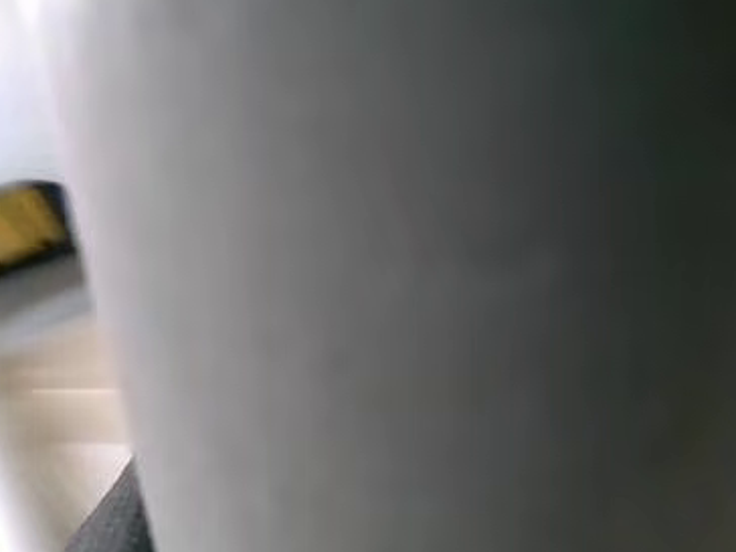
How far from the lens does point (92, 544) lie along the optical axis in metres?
0.07

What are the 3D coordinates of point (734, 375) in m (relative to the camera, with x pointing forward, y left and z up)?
(0.048, -0.021, -0.006)

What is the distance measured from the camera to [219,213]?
0.161 feet

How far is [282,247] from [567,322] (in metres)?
0.02

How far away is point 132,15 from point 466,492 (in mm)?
35

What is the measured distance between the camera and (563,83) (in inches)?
1.64

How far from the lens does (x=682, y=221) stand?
44 mm

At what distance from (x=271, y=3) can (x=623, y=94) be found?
1.9cm

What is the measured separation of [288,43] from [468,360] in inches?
0.81

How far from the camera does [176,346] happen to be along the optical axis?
0.182 ft

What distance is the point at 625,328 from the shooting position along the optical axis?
4.7cm

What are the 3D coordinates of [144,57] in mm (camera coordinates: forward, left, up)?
(48, 13, 13)

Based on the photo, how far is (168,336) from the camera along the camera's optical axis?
5.6cm

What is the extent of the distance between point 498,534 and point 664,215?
0.02 metres

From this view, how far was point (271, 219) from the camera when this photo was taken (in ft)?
0.16

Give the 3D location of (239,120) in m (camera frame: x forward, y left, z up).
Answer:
(0.046, 0.007, 0.009)

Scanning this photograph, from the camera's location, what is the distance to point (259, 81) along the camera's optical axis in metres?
0.04

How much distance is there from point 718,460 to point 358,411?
0.02 metres
